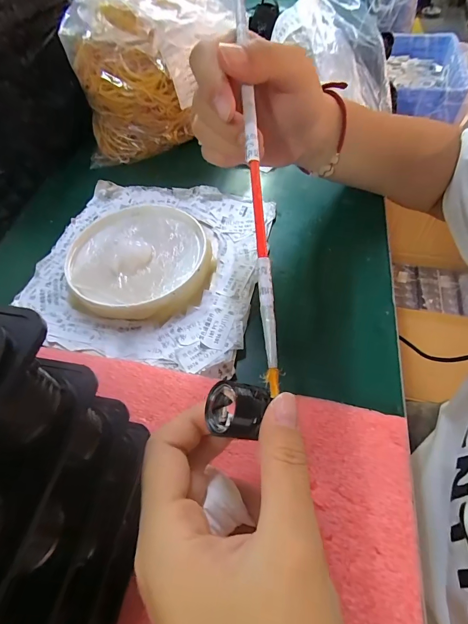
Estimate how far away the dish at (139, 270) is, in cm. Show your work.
Opposite edges: (64, 267), (215, 267)
Real size ≈ 13.1 cm
Size in the image = 215 - 64 = 151 px
Focal length ≈ 330 px
Depth = focal length × real size / size in the image = 330 × 13.1 / 151 = 28.6 cm
